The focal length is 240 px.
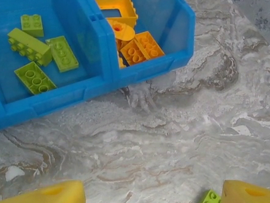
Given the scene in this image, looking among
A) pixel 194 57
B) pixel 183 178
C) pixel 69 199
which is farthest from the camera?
pixel 194 57

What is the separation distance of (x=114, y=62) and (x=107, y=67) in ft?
0.040

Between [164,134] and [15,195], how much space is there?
0.218m

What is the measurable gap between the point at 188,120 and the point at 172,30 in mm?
156

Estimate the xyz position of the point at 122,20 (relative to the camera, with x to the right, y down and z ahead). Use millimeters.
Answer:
(-23, -149, 447)

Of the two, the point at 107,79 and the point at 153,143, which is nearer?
the point at 107,79

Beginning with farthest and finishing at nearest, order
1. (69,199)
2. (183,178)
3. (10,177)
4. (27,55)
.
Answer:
1. (27,55)
2. (183,178)
3. (10,177)
4. (69,199)

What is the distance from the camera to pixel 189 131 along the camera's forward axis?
0.393 m

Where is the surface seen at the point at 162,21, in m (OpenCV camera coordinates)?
(0.049, -0.141, 0.427)

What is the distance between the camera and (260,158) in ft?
1.296

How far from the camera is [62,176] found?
323mm

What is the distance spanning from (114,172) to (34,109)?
0.135 meters

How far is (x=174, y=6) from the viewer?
38.8cm

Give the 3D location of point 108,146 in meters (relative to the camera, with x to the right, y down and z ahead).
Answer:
(-0.038, 0.066, 0.354)

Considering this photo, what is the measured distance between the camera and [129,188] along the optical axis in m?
0.332

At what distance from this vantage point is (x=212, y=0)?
591 mm

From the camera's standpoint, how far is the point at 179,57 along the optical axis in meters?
0.399

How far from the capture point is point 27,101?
30.4 centimetres

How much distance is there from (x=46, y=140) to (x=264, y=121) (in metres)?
0.377

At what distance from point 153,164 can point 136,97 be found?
0.112 m

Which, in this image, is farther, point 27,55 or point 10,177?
point 27,55

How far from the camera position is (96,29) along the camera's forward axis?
30.8cm

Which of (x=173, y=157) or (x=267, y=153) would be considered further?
(x=267, y=153)
